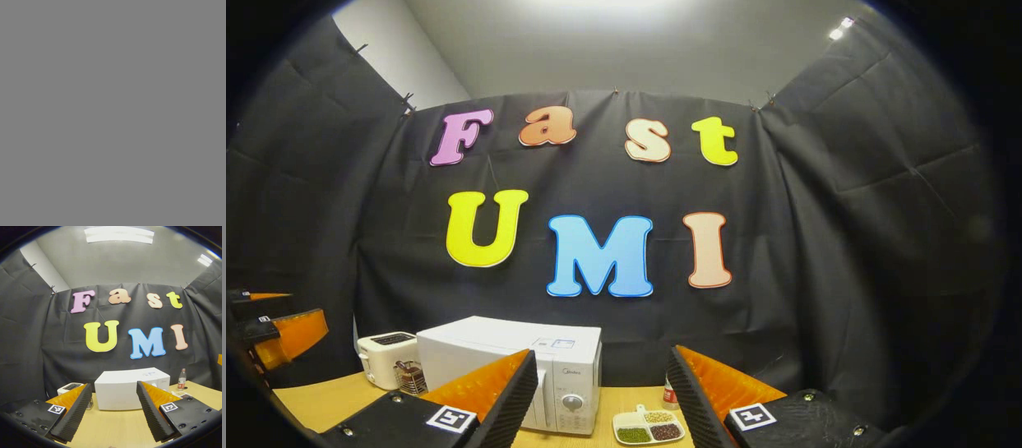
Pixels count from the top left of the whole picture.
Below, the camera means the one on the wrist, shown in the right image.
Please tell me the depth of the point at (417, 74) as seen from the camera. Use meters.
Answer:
That's 1.386 meters.
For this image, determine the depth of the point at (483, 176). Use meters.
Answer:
Close to 0.900 meters.
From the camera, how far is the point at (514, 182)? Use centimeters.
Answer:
Approximately 90.4 centimeters.
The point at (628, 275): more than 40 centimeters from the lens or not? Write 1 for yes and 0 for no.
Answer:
1
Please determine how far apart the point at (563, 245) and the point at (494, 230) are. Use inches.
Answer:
Around 10.1 inches.
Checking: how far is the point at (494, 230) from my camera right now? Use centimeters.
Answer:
It's 83.9 centimeters away.
